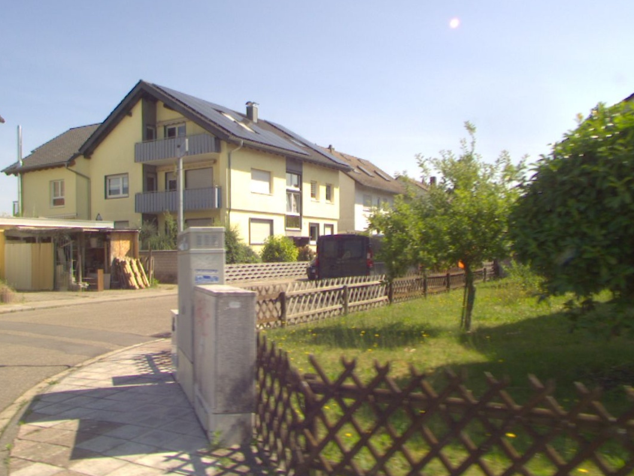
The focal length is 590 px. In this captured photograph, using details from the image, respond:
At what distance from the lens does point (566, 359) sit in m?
7.10

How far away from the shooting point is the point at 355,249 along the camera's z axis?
65.1 feet

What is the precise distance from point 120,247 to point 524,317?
16.5m

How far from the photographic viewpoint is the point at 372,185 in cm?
5204

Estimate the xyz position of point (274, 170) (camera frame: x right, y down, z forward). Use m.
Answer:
(-2.59, -3.82, 34.90)

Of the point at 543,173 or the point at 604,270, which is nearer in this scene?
the point at 604,270

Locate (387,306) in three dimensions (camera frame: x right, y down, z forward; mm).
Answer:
(1633, 1588, 14367)

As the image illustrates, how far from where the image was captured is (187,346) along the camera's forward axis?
5.64 meters

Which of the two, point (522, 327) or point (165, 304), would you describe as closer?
point (522, 327)

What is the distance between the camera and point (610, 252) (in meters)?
4.93

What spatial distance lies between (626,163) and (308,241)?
3275 cm

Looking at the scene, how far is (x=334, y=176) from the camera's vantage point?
41.8 m

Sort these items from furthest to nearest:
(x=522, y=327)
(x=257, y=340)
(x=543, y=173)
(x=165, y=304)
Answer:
(x=165, y=304) > (x=522, y=327) > (x=543, y=173) > (x=257, y=340)

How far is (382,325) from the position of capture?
33.1 ft

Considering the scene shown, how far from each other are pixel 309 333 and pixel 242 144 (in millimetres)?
22501

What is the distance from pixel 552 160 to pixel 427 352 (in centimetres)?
254

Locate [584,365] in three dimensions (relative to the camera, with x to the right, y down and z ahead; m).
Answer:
(2.87, 1.34, 6.76)

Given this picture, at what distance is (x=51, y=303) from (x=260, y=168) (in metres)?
18.5

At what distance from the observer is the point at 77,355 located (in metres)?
8.19

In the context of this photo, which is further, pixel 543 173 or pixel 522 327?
pixel 522 327

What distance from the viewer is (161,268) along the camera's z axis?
2710 centimetres

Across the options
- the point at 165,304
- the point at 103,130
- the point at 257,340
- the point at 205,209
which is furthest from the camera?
the point at 103,130

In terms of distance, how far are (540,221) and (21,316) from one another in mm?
11955
